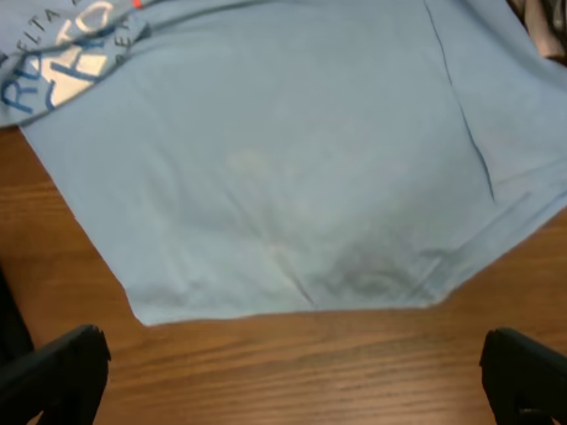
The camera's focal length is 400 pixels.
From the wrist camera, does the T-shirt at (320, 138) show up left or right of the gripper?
Right
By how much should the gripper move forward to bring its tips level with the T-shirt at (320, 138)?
278 millimetres
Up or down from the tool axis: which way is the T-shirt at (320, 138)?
Down
